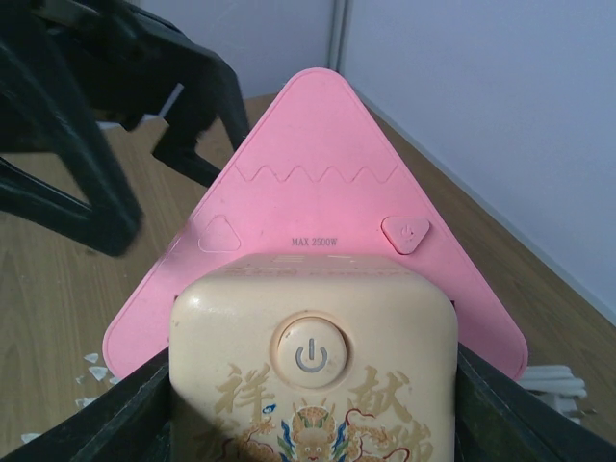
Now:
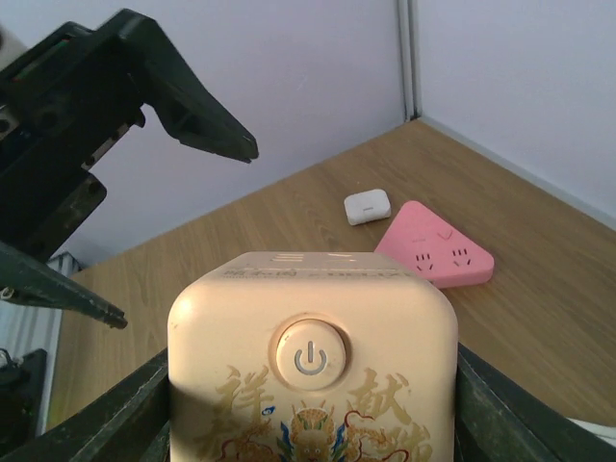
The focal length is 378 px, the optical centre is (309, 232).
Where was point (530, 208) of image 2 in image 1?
[426, 182]
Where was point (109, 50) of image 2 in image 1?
moved
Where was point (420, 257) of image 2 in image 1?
hidden
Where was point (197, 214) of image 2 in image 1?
hidden
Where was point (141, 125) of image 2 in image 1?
moved
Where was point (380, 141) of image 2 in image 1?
hidden
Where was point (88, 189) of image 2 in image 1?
moved
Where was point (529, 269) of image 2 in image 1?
hidden
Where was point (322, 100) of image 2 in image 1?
[248, 35]
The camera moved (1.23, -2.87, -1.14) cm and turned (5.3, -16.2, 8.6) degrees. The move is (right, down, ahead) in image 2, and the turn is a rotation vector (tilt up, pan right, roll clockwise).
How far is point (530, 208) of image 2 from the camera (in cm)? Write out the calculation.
In image 1: (426, 182)
Lens distortion: small
With the camera's turn undone = (426, 182) rotated by (-5.3, 16.2, -8.6) degrees = (548, 185)
Disparity in y = 185 - 208 = -23 px
Pixels from centre = 185 - 232 = -47 px
Depth = (focal length * move down - pixels from centre * move ahead) / disparity = (378 * (-2.87) - (-47) * (-1.14)) / (-23) = (-1084.86 - 53.58) / (-23) = -1138.44 / (-23) = 49.5 cm
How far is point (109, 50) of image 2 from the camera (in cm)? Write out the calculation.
In image 1: it moved, so can't triangulate
Estimated depth: about 17.5 cm
